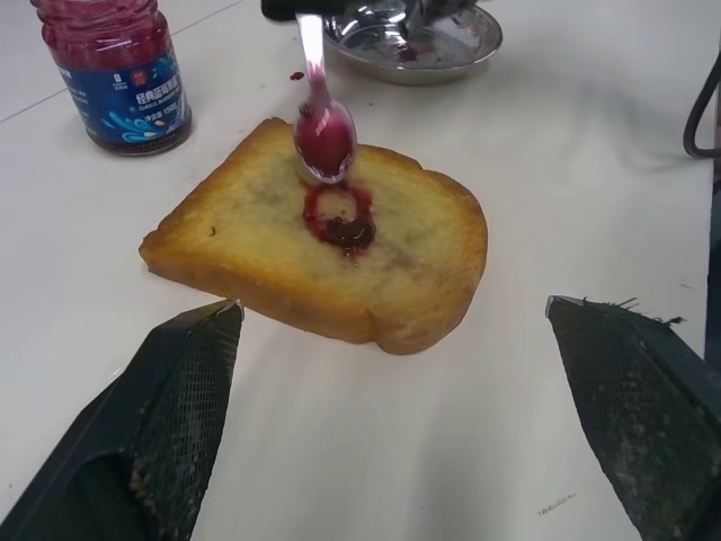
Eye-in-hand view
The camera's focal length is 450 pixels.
| the spot at [128, 159] depth estimate | 24.7 cm |
| camera-to-spoon at [323, 118] distance | 18.7 cm |
| range to the spot at [664, 334] | 7.2 cm |
| 3D distance between the spot at [462, 498] and the spot at [664, 334] | 9.6 cm |
| the spot at [284, 260] depth | 18.1 cm |
| 3D distance between the spot at [128, 159] and the spoon at [323, 118] | 12.8 cm |
| estimated depth of the spot at [332, 398] | 16.3 cm |
| 3D dist the spot at [270, 446] to the spot at [639, 482] | 11.3 cm |
